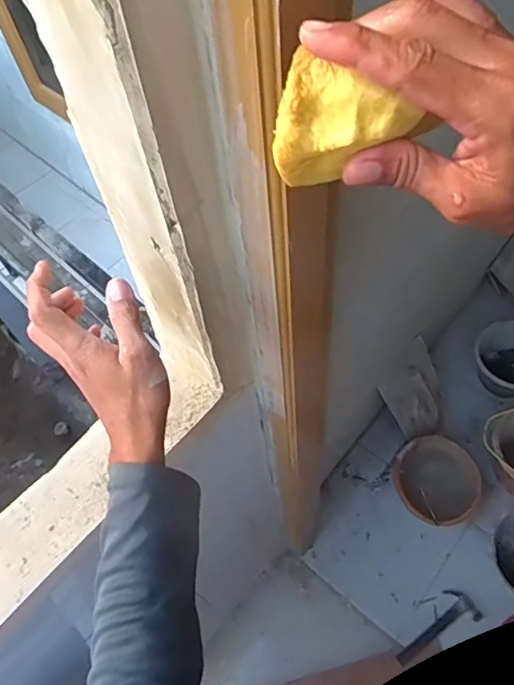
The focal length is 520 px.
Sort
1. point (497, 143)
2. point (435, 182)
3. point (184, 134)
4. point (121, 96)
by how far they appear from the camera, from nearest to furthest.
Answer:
point (497, 143), point (435, 182), point (121, 96), point (184, 134)

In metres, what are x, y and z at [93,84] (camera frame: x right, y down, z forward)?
(-0.111, -0.176, 0.357)

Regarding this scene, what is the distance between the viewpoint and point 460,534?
141.3cm

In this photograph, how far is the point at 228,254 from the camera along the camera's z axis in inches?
20.00

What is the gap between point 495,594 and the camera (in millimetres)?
1345

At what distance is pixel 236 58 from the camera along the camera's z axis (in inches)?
13.13

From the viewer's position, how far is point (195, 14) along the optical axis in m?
0.328

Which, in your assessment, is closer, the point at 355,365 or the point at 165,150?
the point at 165,150

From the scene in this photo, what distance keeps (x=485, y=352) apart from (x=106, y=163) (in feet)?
5.120

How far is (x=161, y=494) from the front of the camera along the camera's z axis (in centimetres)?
41.1

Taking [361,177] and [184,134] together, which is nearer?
[361,177]

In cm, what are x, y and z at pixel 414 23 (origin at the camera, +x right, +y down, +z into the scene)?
(6.8, -13.9, 22.8)

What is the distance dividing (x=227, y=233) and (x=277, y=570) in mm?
1233

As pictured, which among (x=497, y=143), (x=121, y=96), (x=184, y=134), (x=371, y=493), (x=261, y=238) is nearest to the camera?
(x=497, y=143)

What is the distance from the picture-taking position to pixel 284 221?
1.427 ft

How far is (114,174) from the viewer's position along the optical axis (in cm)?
43.1

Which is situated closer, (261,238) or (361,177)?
(361,177)

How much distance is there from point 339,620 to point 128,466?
1.224 m

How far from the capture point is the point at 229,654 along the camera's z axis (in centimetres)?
136.9

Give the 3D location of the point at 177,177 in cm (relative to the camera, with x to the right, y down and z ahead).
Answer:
(-6.0, -12.4, 39.4)

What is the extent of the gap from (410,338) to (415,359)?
6.9cm

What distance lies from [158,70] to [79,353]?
0.211m

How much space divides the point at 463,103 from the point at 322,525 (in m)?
1.441
